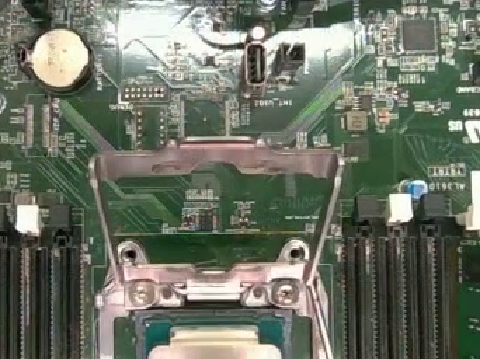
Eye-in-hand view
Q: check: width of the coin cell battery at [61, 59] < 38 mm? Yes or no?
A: Yes
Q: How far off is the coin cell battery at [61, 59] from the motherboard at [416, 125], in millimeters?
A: Roughly 122 mm
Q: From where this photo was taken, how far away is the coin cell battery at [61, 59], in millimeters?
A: Roughly 186 mm
